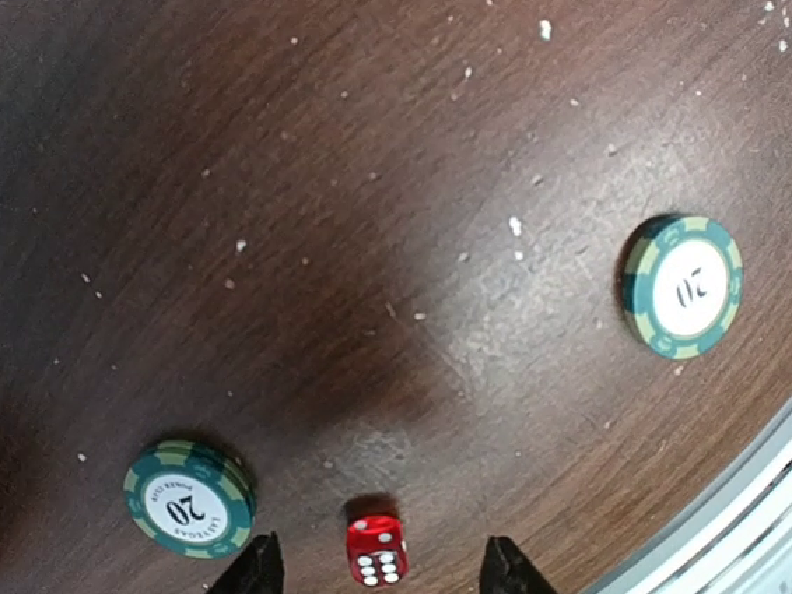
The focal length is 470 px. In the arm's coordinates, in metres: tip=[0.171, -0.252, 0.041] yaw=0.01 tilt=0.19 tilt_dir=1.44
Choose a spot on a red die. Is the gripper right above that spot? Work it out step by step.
Red die: pixel (378, 548)
Where the gripper would land: (378, 476)
Error right in the image ≈ 0.000 m
Error up in the image ≈ -0.015 m
Image right, in the arm's axes = (cos(yaw), sin(yaw)) = (cos(0.01), sin(0.01)) = (1.000, 0.010)
Image up, in the arm's axes = (-sin(yaw), cos(yaw)) = (-0.010, 1.000)
Move = error right × image right + error up × image up = 0.000 × (1.000, 0.010) + (-0.015) × (-0.010, 1.000) = (0.000, -0.015) m
Target = tip + move = (0.171, -0.252) + (0.000, -0.015) = (0.171, -0.267) m
Length of the move = √(0.000² + (-0.015)²) = 0.015 m
Lined up (within 0.02 m)? 0.015 < 0.02, so yes
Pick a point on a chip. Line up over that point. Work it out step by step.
Chip: pixel (682, 278)
Where the gripper would land: (378, 476)
Error right in the image ≈ 0.081 m
Error up in the image ≈ 0.058 m
Image right, in the arm's axes = (cos(yaw), sin(yaw)) = (cos(0.01), sin(0.01)) = (1.000, 0.010)
Image up, in the arm's axes = (-sin(yaw), cos(yaw)) = (-0.010, 1.000)
Move = error right × image right + error up × image up = 0.081 × (1.000, 0.010) + 0.058 × (-0.010, 1.000) = (0.080, 0.059) m
Target = tip + move = (0.171, -0.252) + (0.080, 0.059) = (0.251, -0.193) m
Length of the move = √(0.080² + 0.059²) = 0.099 m
Already lined up (within 0.02 m)? 0.099 ≥ 0.02, so no
